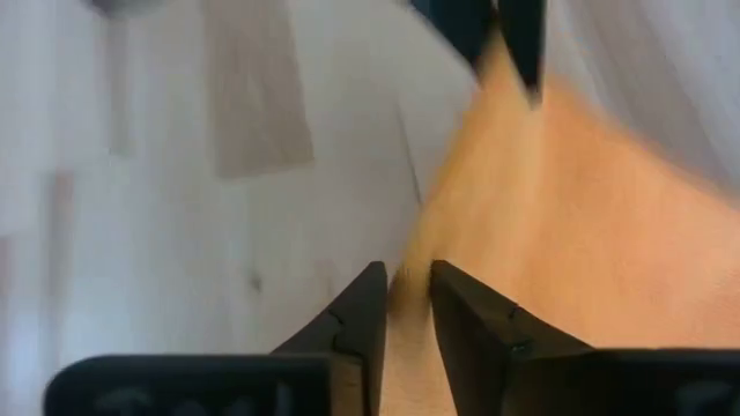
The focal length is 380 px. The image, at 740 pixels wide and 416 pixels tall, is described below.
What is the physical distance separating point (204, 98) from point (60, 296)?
11.2 cm

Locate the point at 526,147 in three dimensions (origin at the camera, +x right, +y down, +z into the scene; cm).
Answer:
(6.3, -2.5, 15.1)

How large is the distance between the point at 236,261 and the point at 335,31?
122 mm

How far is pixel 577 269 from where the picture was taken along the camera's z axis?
140mm

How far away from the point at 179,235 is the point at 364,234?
0.084m

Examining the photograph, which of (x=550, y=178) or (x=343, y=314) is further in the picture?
(x=550, y=178)

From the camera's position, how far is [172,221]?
17.2cm

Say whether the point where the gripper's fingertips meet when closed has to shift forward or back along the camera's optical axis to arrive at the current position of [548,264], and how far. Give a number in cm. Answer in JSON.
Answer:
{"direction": "forward", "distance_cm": 3.1}

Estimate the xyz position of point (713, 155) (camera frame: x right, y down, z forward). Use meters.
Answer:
(0.144, -0.023, 0.156)

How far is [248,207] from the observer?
17.0cm

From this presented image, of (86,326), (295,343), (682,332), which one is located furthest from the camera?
(86,326)

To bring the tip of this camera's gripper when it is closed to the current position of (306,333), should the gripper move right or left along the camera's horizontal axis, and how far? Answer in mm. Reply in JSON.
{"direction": "left", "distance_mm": 22}

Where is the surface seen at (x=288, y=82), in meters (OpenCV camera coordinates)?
(-0.041, -0.062, 0.184)

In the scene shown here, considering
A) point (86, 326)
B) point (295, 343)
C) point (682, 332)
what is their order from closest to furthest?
1. point (295, 343)
2. point (682, 332)
3. point (86, 326)

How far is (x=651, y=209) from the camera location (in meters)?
0.145

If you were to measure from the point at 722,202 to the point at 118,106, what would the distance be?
10.86 inches

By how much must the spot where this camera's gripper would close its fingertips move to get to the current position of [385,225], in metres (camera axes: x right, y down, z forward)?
(-0.004, -0.011, 0.053)

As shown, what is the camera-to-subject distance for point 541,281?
5.48 inches

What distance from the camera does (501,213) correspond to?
142mm

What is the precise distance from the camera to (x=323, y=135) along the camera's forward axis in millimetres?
175

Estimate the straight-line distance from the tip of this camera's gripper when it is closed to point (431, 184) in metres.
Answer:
0.064

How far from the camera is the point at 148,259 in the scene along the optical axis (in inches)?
6.62

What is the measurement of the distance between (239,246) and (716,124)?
213 mm

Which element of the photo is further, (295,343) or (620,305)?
(620,305)

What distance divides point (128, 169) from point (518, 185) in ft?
0.586

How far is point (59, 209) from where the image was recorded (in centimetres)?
17.9
